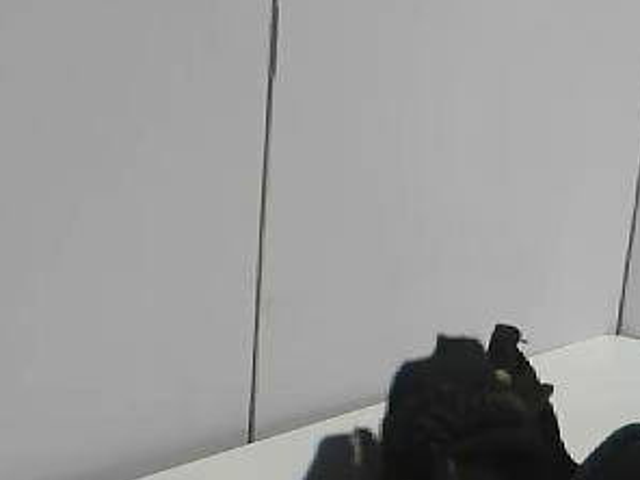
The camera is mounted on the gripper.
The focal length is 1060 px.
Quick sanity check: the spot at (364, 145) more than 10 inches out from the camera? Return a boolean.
true

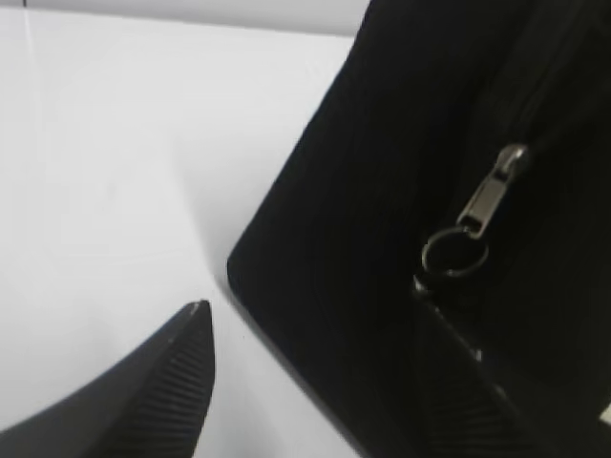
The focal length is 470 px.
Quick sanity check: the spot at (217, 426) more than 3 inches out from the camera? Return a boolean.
true

